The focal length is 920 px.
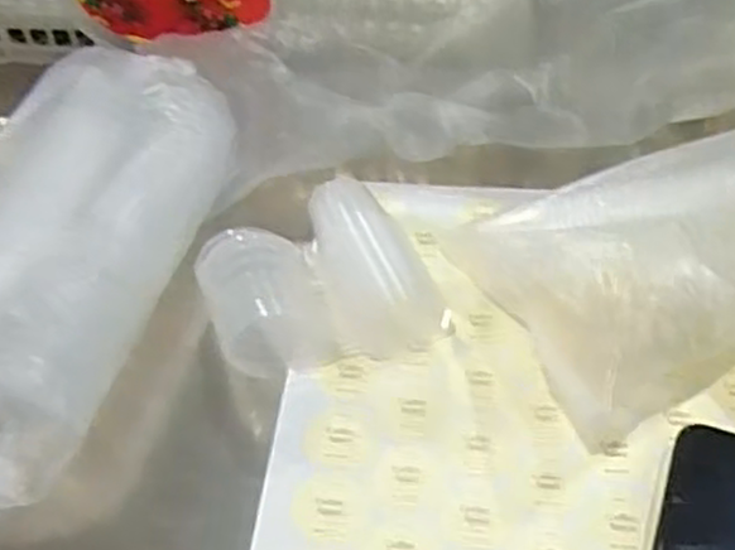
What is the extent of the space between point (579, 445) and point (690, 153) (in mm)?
142

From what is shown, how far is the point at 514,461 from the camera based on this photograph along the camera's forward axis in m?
0.35

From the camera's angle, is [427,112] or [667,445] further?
[427,112]

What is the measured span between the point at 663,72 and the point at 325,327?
22.0 cm

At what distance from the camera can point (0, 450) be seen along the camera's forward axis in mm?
350

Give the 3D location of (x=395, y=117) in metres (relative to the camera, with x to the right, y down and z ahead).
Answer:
(0.014, -0.078, 0.462)

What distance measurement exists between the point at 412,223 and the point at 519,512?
0.15m

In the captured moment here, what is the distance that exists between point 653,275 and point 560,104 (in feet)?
0.48

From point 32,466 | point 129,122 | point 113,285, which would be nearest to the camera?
point 32,466

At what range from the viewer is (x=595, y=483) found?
344 mm

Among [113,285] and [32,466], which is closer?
[32,466]

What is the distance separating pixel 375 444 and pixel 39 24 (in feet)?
1.12

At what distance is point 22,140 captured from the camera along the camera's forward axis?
0.43 meters

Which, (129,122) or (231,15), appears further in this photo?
(231,15)

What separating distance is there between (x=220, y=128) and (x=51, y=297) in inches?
5.26

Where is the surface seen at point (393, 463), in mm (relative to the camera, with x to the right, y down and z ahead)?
(10, 73, 355)

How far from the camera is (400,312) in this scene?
1.277 feet

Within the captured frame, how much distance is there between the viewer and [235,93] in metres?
0.47

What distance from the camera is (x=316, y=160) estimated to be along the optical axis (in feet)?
1.50

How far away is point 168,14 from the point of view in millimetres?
529

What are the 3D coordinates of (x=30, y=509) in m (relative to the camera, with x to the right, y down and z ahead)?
(-0.121, 0.085, 0.346)

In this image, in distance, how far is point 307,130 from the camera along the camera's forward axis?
45.1 centimetres

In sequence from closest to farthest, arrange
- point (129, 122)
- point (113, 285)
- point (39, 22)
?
point (113, 285) → point (129, 122) → point (39, 22)
